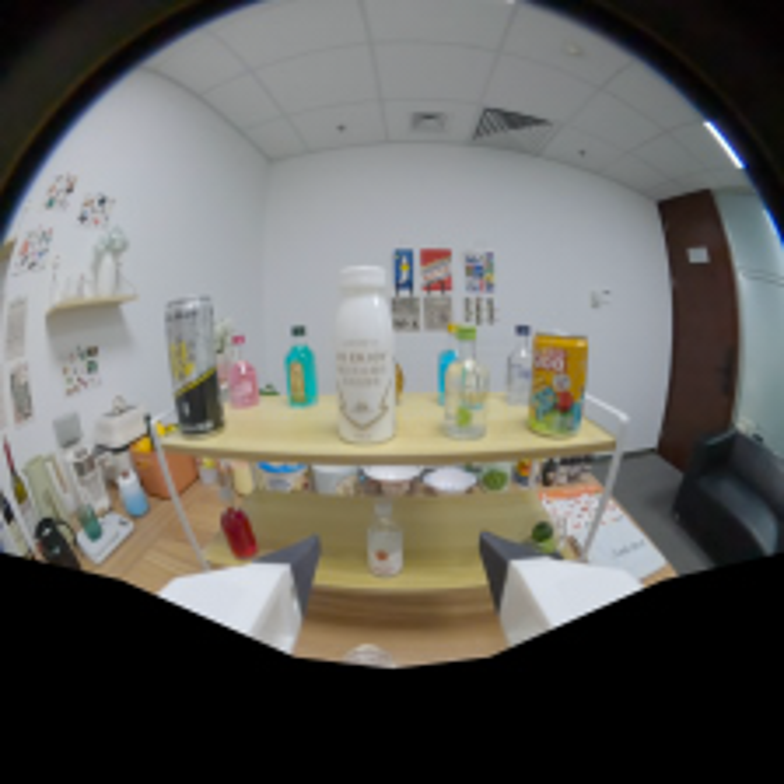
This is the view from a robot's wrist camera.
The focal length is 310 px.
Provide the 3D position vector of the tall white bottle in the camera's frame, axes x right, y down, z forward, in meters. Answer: [-0.021, -0.031, 0.241]
